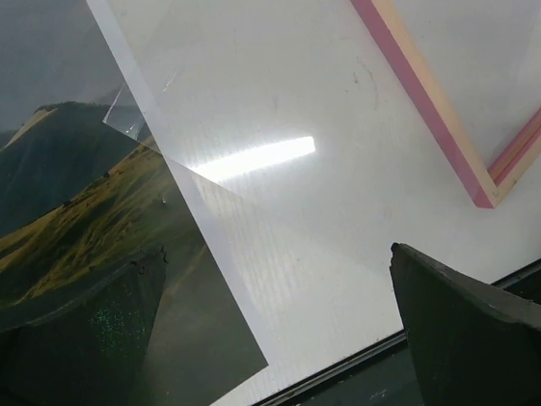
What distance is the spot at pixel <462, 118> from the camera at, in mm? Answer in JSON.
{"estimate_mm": 364}
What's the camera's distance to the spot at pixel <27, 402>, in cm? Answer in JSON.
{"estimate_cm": 7.0}
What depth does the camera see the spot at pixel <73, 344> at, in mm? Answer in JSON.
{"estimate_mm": 84}
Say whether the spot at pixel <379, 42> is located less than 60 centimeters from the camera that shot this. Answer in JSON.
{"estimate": true}
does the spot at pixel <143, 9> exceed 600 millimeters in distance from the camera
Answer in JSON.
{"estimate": false}
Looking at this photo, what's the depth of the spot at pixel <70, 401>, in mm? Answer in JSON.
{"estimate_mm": 83}
